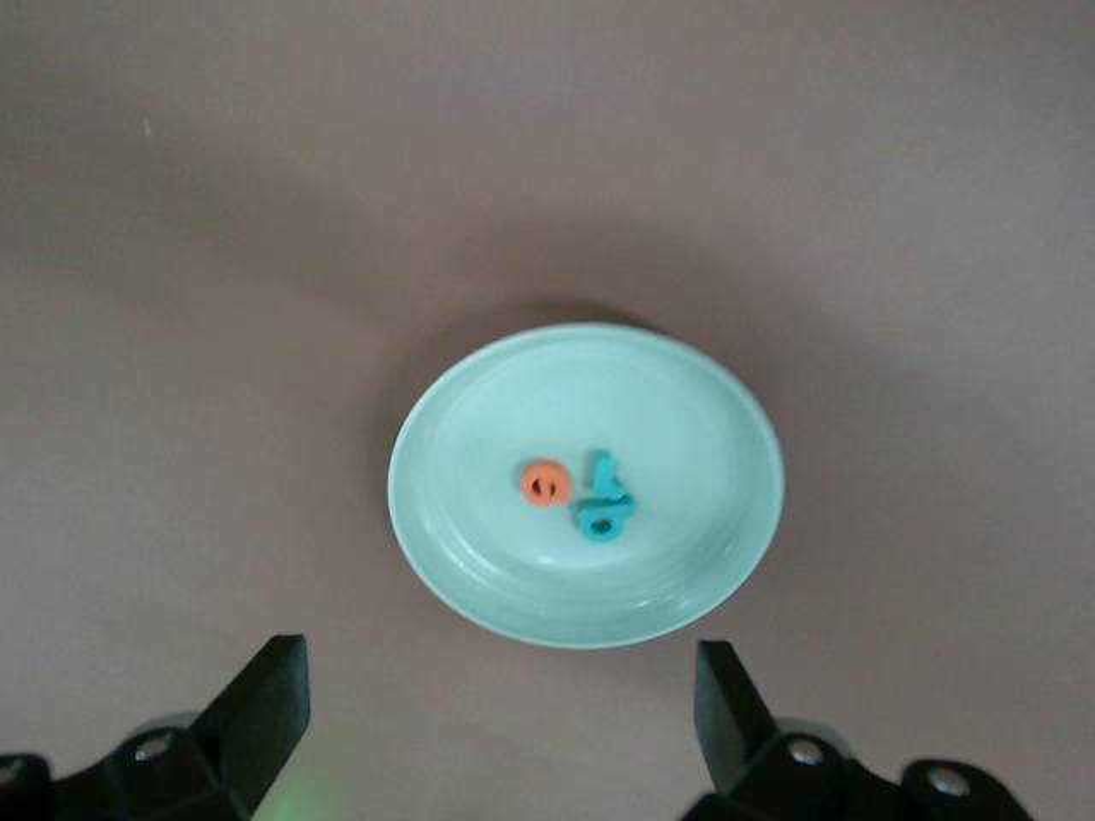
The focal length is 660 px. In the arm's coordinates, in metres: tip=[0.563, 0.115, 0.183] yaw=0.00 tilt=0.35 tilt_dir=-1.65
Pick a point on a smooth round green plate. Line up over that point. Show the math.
Smooth round green plate: at (560, 392)
Where the gripper would land: (534, 375)
Offset right in the picture ~ 0.012 m
Offset up in the picture ~ -0.011 m
Picture right, in the arm's axes = (cos(yaw), sin(yaw)) = (cos(0.00), sin(0.00)) = (1.000, 0.000)
Picture up, in the arm's axes = (-sin(yaw), cos(yaw)) = (0.000, 1.000)
Move = offset right * picture right + offset up * picture up = 0.012 * (1.000, 0.000) + (-0.011) * (0.000, 1.000) = (0.012, -0.011) m
Goal = tip + move = (0.563, 0.115) + (0.012, -0.011) = (0.575, 0.104) m
Length of the move = sqrt(0.012**2 + (-0.011)**2) = 0.016 m
Lined up before the move (within 0.02 m)? 0.016 < 0.02, so yes
